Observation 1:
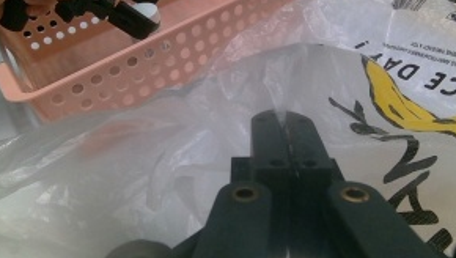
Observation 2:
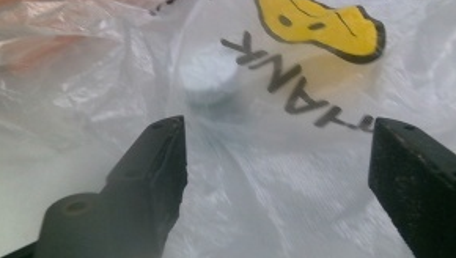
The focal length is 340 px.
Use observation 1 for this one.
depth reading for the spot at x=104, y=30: 18 inches
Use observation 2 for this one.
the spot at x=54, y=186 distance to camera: 9 inches
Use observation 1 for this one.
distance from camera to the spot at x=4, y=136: 14 inches
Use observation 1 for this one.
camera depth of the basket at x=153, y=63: 11 inches
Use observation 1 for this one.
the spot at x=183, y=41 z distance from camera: 11 inches
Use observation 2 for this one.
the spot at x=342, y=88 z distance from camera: 9 inches
